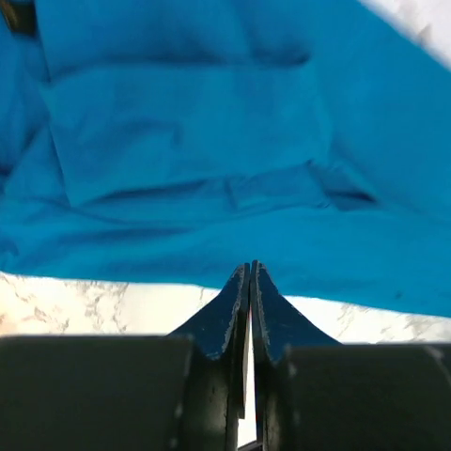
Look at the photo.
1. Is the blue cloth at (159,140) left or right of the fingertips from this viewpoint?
left
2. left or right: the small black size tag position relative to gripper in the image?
left
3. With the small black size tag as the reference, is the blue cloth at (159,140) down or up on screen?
down
